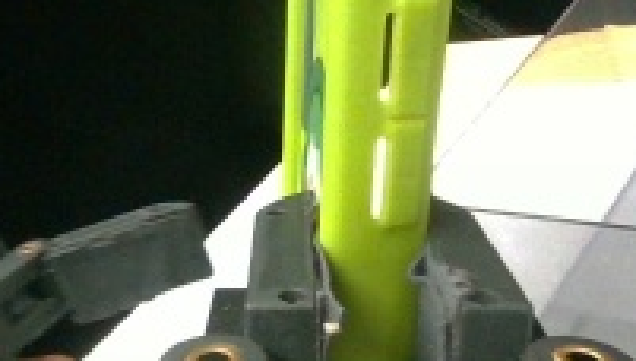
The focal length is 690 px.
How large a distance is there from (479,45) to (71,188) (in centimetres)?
58.4

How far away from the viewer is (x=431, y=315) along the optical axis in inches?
3.27

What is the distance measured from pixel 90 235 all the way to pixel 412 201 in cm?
12.0

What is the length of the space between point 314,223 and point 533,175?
8.48 inches

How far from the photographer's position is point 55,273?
0.570 ft

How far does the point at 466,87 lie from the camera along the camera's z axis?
513 mm

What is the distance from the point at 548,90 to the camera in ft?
0.97

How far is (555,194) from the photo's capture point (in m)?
0.31

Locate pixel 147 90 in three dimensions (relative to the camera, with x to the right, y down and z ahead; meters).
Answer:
(-0.243, -0.127, 0.976)

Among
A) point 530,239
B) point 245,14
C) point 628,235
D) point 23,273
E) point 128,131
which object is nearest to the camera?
point 23,273

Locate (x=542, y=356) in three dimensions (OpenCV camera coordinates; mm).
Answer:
(24, 19, 73)

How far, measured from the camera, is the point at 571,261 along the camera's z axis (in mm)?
213

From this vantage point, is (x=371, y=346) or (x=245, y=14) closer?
(x=371, y=346)

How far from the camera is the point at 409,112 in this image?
0.09 m

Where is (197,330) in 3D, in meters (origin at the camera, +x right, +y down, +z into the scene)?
(-0.074, 0.093, 0.417)

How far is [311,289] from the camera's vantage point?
0.08 m

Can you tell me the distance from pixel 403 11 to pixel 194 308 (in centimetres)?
38.4

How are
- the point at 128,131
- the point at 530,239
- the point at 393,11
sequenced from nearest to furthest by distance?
the point at 393,11
the point at 530,239
the point at 128,131

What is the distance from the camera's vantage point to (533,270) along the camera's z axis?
0.749 ft

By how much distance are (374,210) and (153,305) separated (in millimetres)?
407

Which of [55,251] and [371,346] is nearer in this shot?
[371,346]

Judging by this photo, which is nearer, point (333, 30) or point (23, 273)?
point (333, 30)
